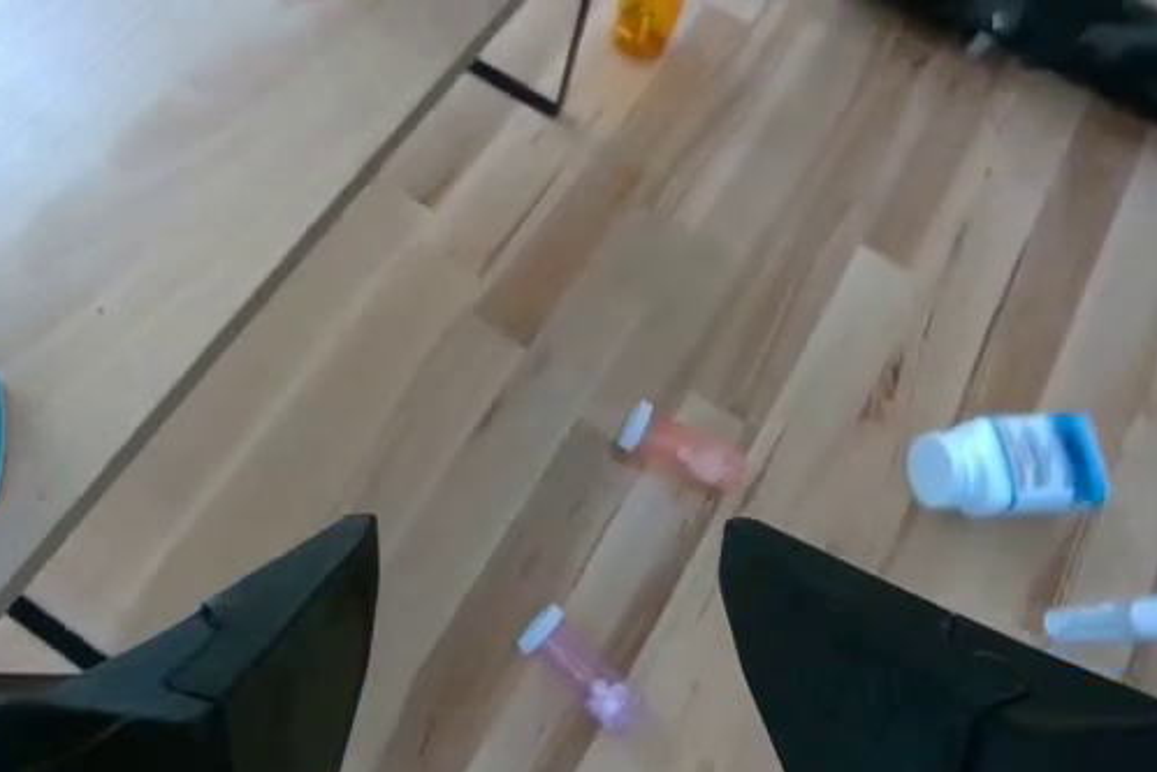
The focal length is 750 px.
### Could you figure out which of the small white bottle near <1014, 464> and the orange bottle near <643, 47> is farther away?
the orange bottle

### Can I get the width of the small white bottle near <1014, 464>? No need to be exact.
50 mm

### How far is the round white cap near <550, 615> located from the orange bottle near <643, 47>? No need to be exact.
364 mm

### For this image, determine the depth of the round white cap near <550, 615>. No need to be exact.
377 mm

